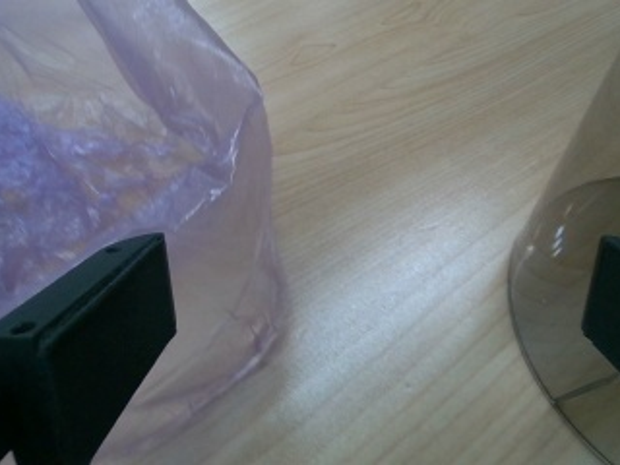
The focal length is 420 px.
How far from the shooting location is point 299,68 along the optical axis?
251 mm

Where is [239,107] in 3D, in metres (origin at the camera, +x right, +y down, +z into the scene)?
(-0.038, -0.068, 0.233)

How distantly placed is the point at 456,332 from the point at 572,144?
12.0cm

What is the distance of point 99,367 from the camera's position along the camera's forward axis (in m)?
0.066

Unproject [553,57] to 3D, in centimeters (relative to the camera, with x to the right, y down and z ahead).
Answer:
(14.8, -10.7, 24.4)

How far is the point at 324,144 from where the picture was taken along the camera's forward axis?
0.219 meters

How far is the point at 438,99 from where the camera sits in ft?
0.756

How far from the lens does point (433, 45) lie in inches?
10.06

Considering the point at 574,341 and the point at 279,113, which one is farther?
the point at 279,113

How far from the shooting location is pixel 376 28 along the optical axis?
0.268 meters

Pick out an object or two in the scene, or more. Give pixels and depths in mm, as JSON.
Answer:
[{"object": "bag", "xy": [76, 165], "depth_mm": 216}]

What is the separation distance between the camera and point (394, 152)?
21.3 centimetres

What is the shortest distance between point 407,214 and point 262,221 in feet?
0.221

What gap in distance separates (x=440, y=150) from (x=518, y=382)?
116mm

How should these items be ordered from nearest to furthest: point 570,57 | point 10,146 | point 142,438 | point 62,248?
1. point 142,438
2. point 62,248
3. point 10,146
4. point 570,57

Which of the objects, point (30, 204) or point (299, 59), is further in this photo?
point (299, 59)

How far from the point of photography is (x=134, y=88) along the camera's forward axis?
24.4cm

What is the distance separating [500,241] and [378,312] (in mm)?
65
